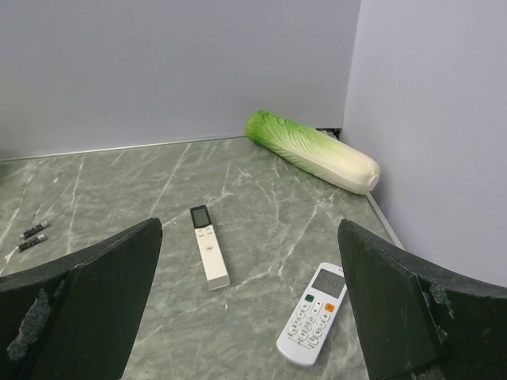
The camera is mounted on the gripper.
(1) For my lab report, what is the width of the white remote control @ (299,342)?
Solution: 4.5 cm
